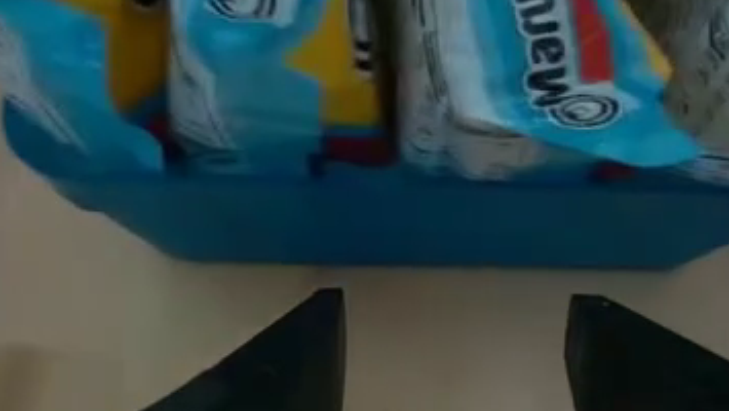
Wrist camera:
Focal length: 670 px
How much further away from here is the surface at x=688, y=323 than the surface at x=224, y=130, in inches? about 2.7 in
Say the depth of the surface at x=370, y=155. Measure in inches. about 5.2 in
Is the surface at x=397, y=210 in front of the surface at x=15, y=235, as seen from the camera? yes
What is the depth value of the surface at x=610, y=290, in inches? about 7.6 in
From the camera, how far is the surface at x=506, y=262, in inches? about 7.4 in
Please determine how far apart the surface at x=506, y=262 and the surface at x=224, y=130 are. Measure in inches. about 3.9 in
